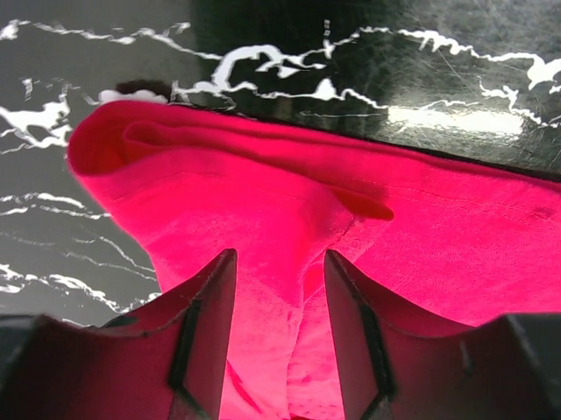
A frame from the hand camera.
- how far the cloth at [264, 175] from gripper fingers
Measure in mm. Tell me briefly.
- 36 millimetres away.
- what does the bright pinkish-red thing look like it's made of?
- soft fabric
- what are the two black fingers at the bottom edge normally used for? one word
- gripping
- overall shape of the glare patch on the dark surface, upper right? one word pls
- rectangular
